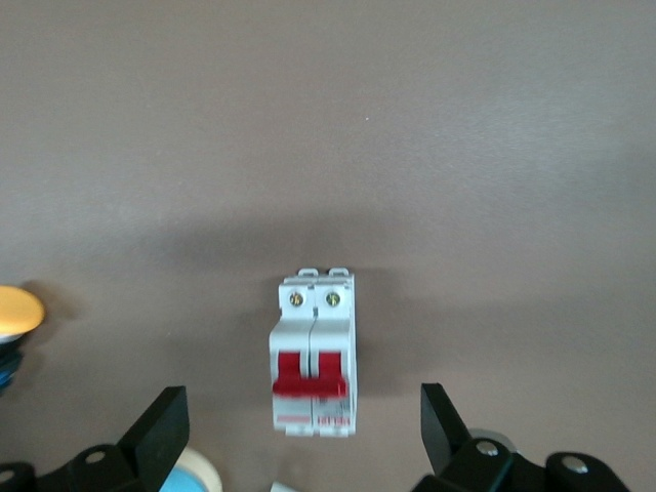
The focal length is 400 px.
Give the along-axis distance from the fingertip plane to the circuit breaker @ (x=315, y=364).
0.012 metres in the pointing direction.
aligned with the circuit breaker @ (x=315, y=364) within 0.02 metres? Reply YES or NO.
YES
